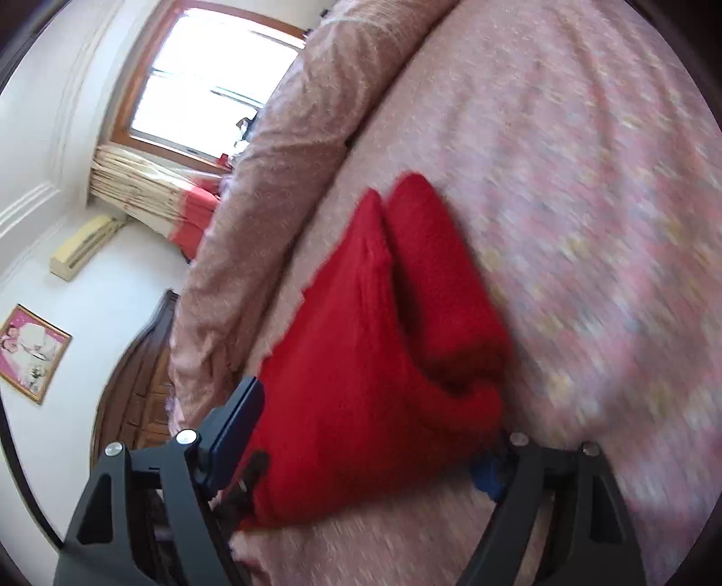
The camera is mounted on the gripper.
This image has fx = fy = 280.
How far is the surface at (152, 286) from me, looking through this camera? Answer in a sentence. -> The depth is 1.89 metres.
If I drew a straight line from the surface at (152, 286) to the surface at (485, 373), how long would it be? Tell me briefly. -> 2.48 metres or so.
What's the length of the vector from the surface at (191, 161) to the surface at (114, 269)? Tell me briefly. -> Close to 1.22 metres.
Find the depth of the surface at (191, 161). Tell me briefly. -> Roughly 2.05 metres.
